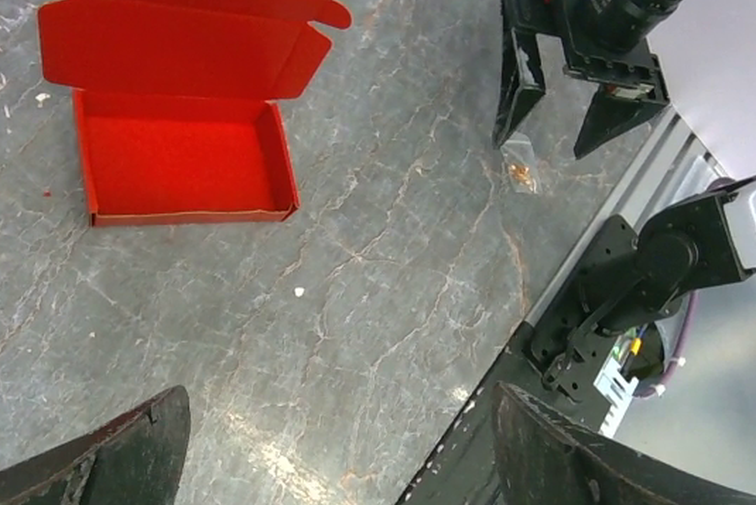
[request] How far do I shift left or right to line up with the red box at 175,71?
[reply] Left 9.9 cm.
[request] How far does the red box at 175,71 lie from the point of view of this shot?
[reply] 33.1 cm.
